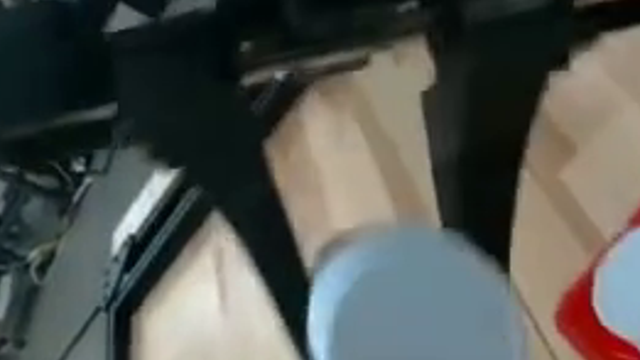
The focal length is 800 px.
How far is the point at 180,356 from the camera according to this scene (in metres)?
0.62

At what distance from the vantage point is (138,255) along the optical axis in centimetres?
74.2

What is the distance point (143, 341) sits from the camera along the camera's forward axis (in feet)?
2.28

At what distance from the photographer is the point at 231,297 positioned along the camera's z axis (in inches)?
23.32

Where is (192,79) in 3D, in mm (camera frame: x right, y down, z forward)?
(-29, -22, 179)

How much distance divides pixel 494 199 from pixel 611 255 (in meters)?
0.07

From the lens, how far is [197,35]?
181 millimetres

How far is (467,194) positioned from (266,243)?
0.159 ft

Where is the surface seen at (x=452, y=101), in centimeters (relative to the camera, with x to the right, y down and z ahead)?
(3.0, -1.7, 19.1)

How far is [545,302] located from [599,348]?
100 mm

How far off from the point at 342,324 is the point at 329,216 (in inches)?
15.47

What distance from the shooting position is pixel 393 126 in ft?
1.69

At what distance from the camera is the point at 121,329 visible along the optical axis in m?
0.72

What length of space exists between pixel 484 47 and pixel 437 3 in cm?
1.4

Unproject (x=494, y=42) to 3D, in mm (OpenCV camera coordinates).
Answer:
(38, -29, 185)

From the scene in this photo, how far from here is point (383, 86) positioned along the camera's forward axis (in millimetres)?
546

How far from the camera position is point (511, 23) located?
184 mm
